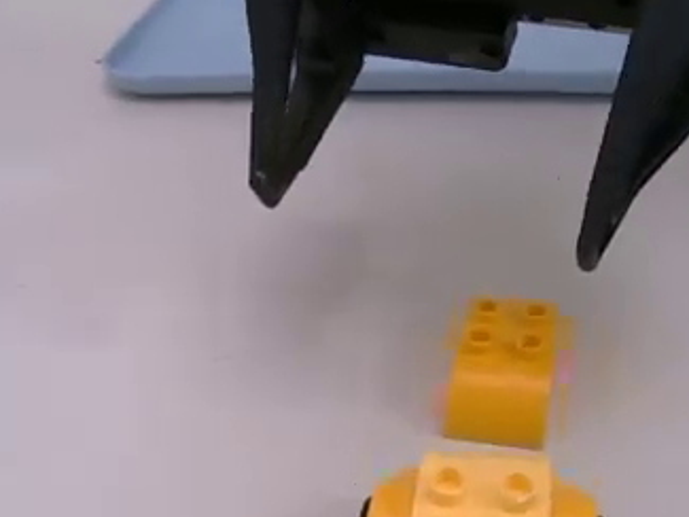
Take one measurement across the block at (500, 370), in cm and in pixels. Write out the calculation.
Actual span: about 3.2 cm
Opposite edges: (453, 362), (555, 380)
Apparent span = sqrt((555 - 453)^2 + (380 - 362)^2) = 104 px
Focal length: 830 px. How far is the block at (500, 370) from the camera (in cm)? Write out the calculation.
Distance = focal length * actual span / apparent span = 830 * 3.2 / 104 = 25.5 cm
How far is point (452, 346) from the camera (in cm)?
29.8
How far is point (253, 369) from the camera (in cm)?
29.1
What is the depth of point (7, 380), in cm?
28.9
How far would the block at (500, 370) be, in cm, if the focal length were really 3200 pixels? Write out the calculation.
Distance = focal length * actual span / apparent span = 3200 * 3.2 / 104 = 98.5 cm
